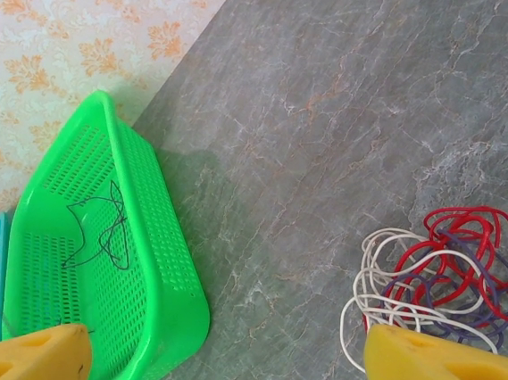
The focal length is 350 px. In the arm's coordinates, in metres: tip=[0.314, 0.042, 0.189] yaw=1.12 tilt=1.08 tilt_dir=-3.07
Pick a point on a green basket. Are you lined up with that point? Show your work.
Green basket: pixel (100, 260)
Going straight down, the gripper lands at: (425, 351)
Error right in the picture: about -0.388 m
Error up in the picture: about 0.127 m
Picture right, in the arm's axes = (cos(yaw), sin(yaw)) = (cos(1.12), sin(1.12)) = (0.436, 0.900)
Picture up, in the arm's axes = (-sin(yaw), cos(yaw)) = (-0.900, 0.436)
Move = error right * picture right + error up * picture up = -0.388 * (0.436, 0.900) + 0.127 * (-0.900, 0.436) = (-0.283, -0.294) m
Goal = tip + move = (0.314, 0.042) + (-0.283, -0.294) = (0.031, -0.252) m
Distance to move = sqrt((-0.283)^2 + (-0.294)^2) = 0.408 m
Lined up (within 0.02 m)? 0.408 >= 0.02, so no
